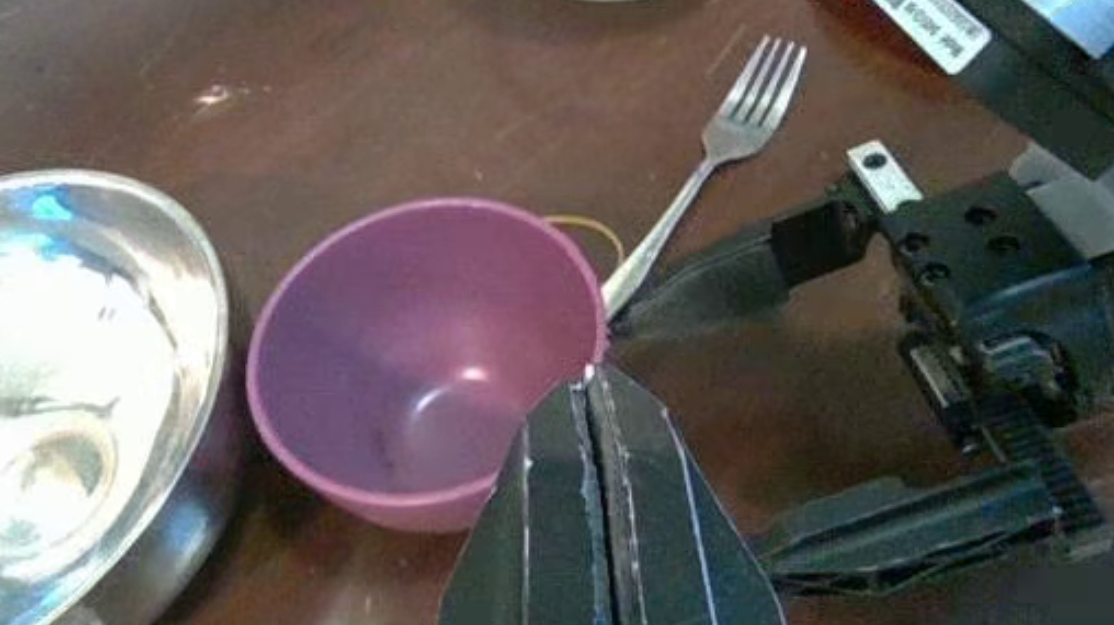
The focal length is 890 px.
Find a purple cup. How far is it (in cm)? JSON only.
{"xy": [415, 336], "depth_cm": 28.8}
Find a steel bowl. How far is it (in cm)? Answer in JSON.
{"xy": [12, 457], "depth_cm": 27.4}
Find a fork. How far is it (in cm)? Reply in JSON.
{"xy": [751, 110], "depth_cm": 35.6}
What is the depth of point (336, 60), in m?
0.430
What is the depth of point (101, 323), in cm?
29.1
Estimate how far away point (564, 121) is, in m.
0.372
